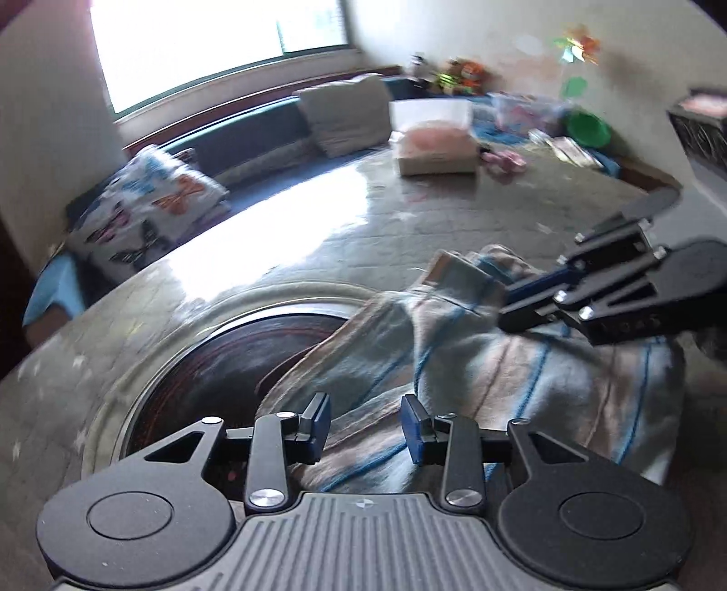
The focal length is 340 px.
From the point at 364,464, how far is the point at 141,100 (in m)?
2.631

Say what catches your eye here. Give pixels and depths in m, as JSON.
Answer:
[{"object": "green bowl", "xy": [588, 127], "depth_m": 1.293}]

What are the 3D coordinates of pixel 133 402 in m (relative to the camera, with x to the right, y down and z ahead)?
(-0.193, 0.069, 0.225)

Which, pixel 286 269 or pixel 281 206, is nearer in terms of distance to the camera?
pixel 286 269

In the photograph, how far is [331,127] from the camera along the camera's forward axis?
1661 millimetres

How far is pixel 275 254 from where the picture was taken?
1.129 feet

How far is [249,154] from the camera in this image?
1538mm

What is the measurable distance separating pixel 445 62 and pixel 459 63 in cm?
15.8

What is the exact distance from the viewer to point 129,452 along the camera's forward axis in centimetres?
19.0

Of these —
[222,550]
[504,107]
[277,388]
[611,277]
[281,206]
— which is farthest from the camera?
[504,107]

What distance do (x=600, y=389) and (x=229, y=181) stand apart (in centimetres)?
176.4

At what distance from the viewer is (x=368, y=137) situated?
67.91 inches

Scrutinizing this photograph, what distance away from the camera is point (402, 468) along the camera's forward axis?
0.459ft

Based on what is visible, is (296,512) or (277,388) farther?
(277,388)

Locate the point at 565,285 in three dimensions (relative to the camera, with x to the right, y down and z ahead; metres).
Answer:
(0.112, -0.019, 0.166)

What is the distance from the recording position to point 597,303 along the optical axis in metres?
0.130

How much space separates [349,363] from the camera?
19.1cm

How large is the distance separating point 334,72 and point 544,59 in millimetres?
1676
